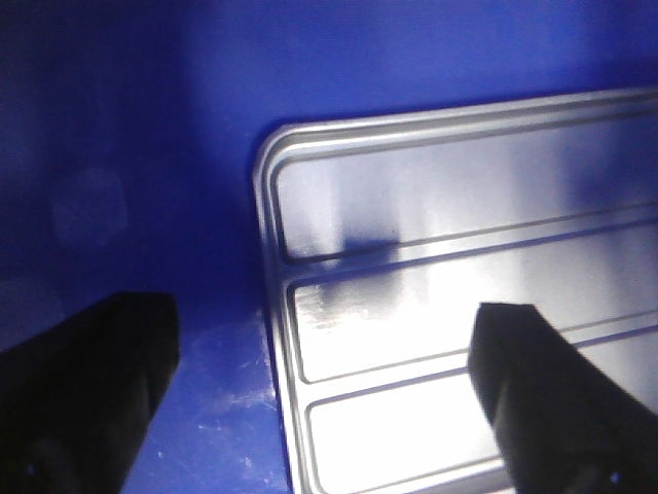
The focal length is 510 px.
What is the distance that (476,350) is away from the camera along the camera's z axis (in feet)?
0.358

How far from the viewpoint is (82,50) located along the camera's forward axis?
0.165 metres

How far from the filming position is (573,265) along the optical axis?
0.193 m

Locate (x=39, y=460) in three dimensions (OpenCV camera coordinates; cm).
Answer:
(-3.7, 3.1, 6.8)

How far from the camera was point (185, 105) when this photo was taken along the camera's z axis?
17.0 centimetres

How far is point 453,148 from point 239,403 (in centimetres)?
11.7

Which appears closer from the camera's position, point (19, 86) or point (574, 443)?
point (574, 443)

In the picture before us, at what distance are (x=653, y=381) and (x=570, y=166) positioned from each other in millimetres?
95

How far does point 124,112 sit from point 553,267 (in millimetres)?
163

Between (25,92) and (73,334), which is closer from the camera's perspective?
(73,334)

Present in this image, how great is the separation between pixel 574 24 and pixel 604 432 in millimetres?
166

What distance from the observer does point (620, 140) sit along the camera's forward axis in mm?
191

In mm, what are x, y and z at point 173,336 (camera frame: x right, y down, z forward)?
(-33, 26, 116)

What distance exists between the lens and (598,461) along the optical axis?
0.069 meters

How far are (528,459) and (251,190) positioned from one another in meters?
0.116

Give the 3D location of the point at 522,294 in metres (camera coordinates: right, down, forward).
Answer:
(0.078, 0.027, 0.194)

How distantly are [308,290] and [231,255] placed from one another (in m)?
0.029

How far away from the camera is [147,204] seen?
16.8 cm

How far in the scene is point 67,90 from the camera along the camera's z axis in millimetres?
164

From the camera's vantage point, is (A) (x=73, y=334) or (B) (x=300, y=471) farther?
(B) (x=300, y=471)

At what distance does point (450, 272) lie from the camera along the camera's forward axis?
185mm
